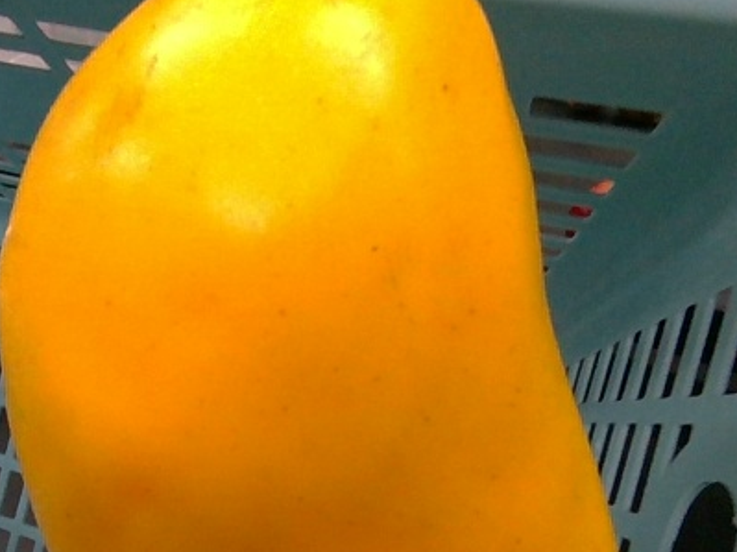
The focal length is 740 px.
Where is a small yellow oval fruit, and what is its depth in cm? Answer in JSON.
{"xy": [307, 466], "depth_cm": 6.0}
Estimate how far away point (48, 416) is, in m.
0.065
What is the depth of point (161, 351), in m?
0.061
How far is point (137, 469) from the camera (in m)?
0.062
